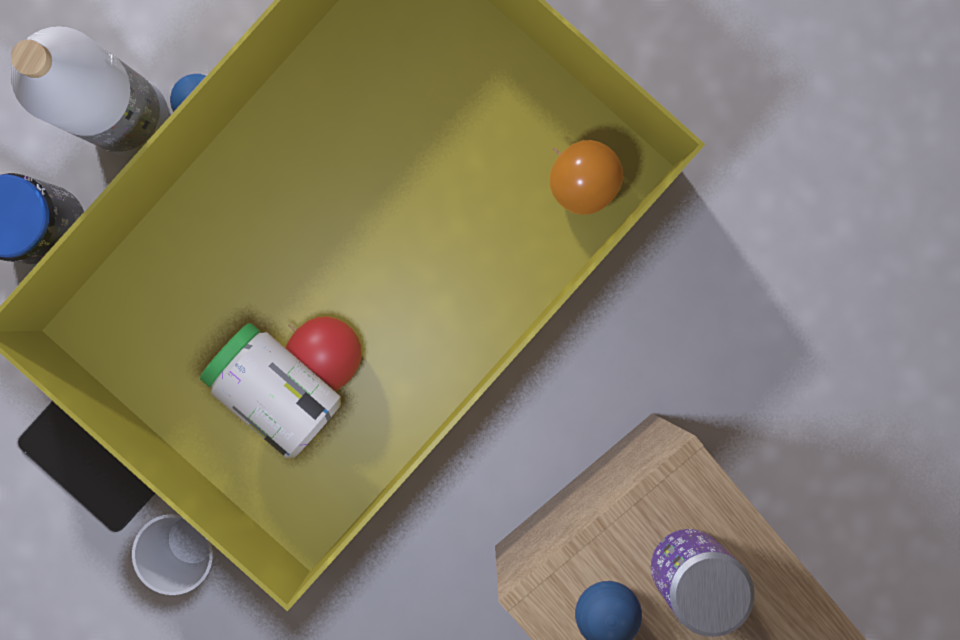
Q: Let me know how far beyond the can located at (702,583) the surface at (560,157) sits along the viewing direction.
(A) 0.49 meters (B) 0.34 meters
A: B
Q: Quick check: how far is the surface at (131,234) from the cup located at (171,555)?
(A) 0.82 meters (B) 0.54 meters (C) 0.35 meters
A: C
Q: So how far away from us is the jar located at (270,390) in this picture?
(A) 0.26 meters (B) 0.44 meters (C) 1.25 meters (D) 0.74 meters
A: C
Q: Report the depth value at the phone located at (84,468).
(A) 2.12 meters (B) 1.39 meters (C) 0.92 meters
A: B
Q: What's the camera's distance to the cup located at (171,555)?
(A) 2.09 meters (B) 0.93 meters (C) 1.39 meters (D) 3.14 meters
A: C
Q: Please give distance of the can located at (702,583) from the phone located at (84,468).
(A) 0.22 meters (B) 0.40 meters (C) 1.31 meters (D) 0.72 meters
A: D
